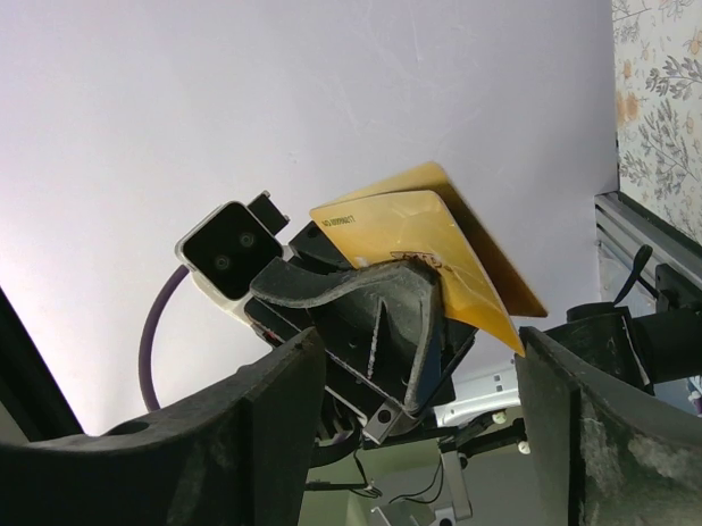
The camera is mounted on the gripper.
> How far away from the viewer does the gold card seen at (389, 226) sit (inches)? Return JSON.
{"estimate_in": 6.0}
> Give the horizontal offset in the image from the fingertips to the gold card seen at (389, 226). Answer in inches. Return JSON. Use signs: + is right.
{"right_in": -0.4}
